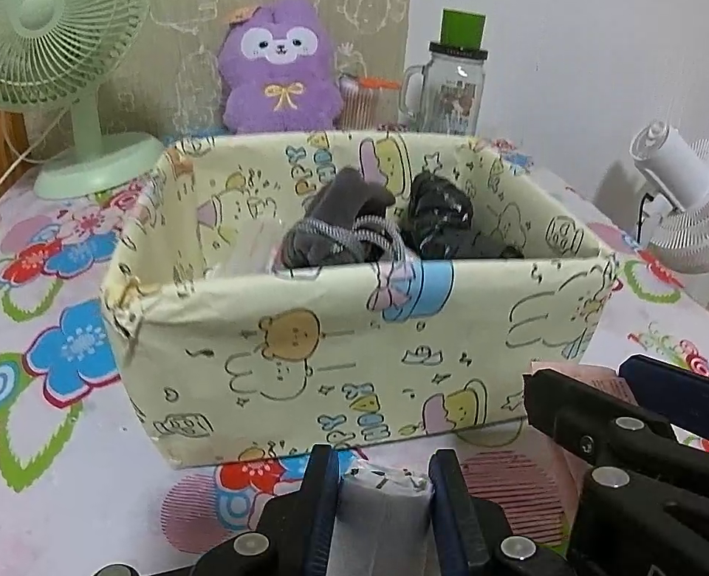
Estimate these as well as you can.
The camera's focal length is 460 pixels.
The pale yellow fabric storage box at [360, 358] or the green lid at [463, 29]: which one is nearer the camera? the pale yellow fabric storage box
Find which of the green desk fan at [54, 40] and the purple plush toy at [278, 76] lies farther from the camera. the purple plush toy
What's the depth of the point at [188, 464] in this frame in millimetres? approximately 181 mm
